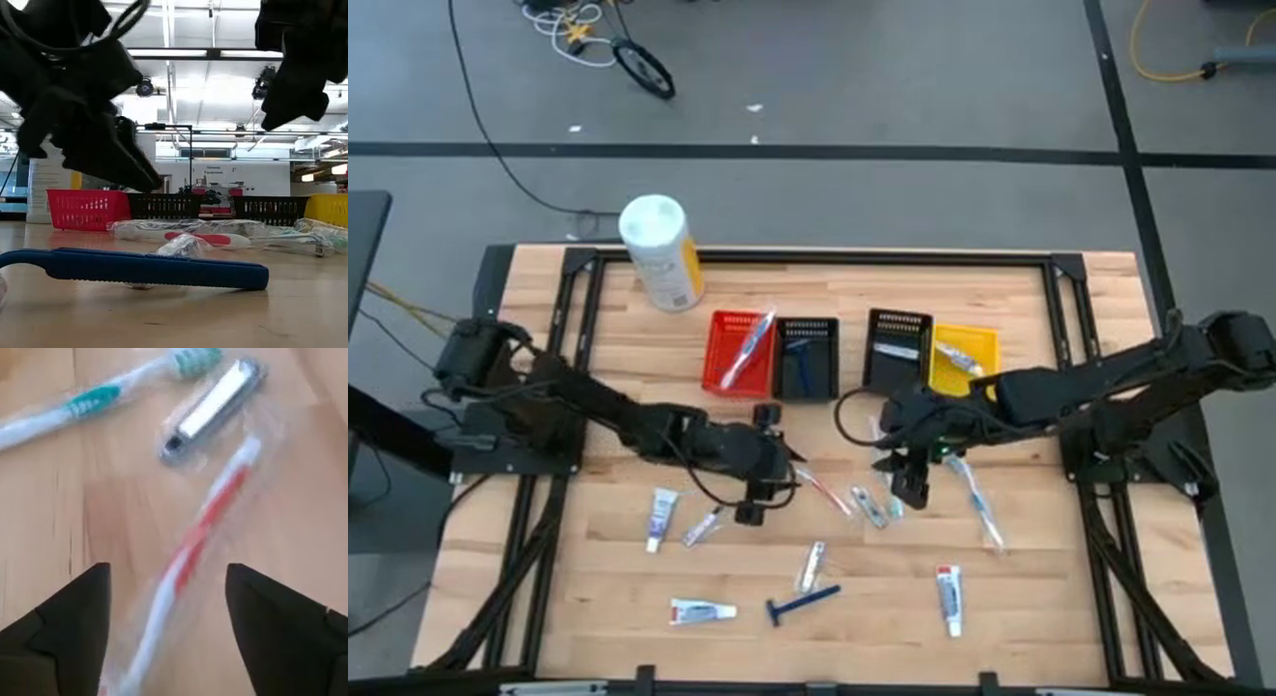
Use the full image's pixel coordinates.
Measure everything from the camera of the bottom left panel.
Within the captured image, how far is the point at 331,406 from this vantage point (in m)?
0.206

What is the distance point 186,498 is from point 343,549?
0.072 meters

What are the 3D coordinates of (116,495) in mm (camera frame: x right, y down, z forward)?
(-30, -14, 189)

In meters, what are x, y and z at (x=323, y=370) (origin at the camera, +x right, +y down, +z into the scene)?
(0.084, -0.086, 0.219)

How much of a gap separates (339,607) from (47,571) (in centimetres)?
12.6

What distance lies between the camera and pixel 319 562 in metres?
0.164

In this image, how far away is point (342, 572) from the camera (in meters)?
0.162

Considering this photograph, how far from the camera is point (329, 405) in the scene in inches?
8.12

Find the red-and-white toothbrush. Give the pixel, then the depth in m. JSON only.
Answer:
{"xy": [192, 542], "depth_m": 0.173}

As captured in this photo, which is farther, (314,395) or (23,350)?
(23,350)

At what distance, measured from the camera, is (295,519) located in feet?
0.574

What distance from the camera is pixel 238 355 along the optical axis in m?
0.232

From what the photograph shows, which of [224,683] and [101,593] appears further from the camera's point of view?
[224,683]

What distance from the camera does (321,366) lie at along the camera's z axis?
22.1 centimetres

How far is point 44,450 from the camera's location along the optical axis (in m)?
0.209

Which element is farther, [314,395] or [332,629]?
[314,395]

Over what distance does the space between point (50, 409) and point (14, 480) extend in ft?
0.164

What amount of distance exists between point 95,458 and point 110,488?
0.90 inches
